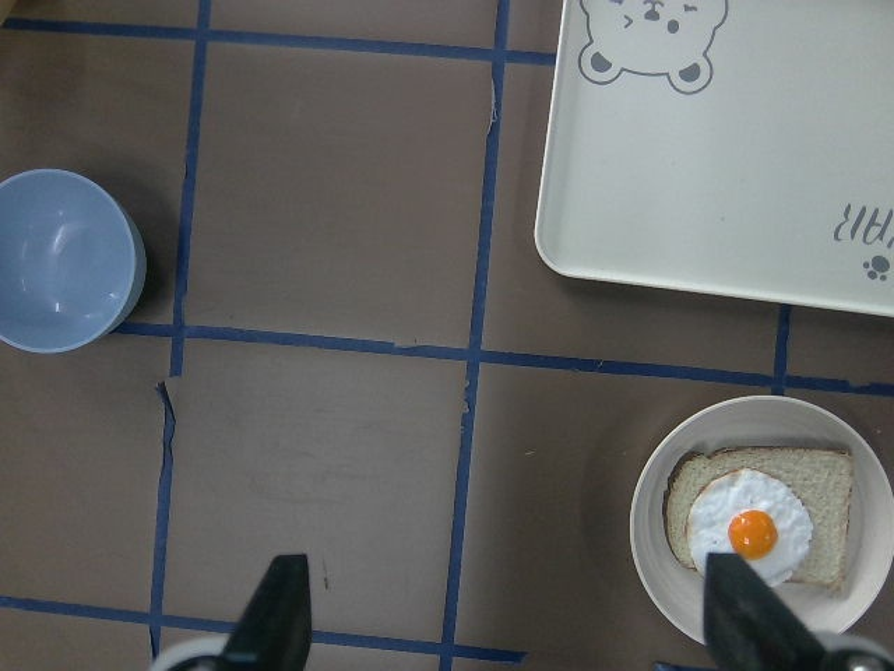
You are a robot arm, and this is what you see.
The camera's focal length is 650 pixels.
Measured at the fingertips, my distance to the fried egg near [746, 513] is thirty-nine centimetres.
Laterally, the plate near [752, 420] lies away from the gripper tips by twenty-two centimetres to the right.
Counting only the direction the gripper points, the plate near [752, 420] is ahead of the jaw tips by thirty-four centimetres.
